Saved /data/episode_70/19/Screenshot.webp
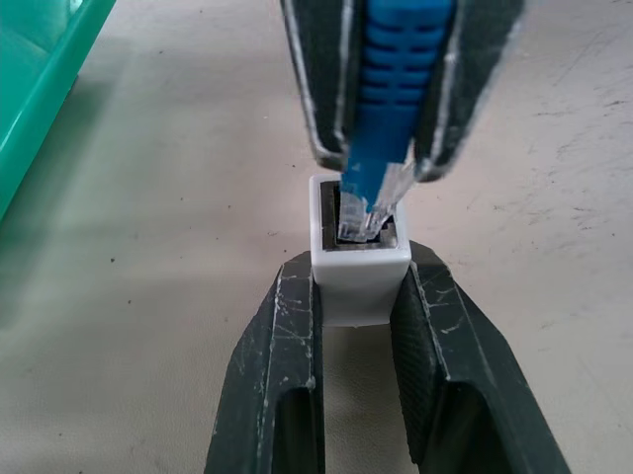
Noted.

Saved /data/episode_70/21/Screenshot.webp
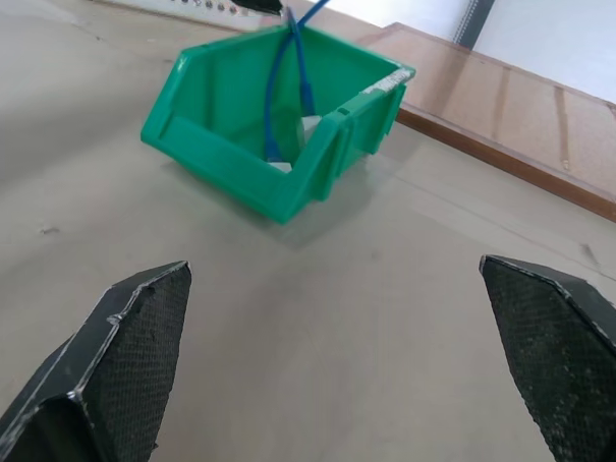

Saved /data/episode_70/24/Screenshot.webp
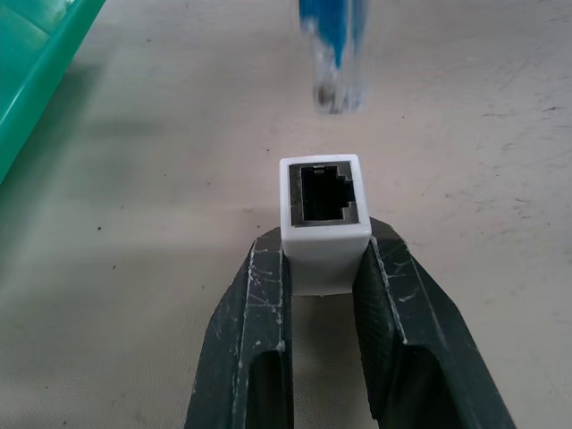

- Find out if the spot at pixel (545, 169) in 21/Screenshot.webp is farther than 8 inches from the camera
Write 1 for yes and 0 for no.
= 1
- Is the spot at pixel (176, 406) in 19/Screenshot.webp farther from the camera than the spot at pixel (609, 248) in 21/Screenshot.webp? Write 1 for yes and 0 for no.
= 0
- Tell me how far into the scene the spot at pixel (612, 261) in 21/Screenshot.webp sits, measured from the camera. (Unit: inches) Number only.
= 11.8
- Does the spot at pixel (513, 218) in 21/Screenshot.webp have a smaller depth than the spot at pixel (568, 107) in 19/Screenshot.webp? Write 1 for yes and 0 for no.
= 0
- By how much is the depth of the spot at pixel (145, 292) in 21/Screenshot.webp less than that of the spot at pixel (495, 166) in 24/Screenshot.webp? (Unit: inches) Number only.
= 1.7
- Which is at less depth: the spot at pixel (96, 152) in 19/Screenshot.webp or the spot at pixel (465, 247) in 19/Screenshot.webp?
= spot at pixel (465, 247) in 19/Screenshot.webp
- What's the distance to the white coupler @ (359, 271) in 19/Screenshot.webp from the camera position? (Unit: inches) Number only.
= 3.0
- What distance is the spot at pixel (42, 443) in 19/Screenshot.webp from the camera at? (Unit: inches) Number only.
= 3.5
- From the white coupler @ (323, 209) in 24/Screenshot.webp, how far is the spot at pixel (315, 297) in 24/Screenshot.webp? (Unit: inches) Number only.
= 1.1
